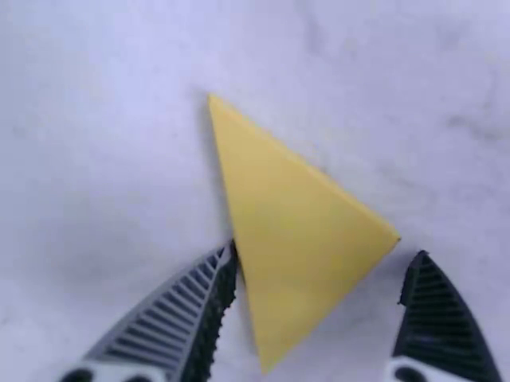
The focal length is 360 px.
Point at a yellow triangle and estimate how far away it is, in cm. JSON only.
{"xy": [308, 240], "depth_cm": 11.7}
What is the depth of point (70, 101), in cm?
11.0
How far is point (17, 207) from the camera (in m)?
0.122
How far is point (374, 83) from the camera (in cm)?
10.5
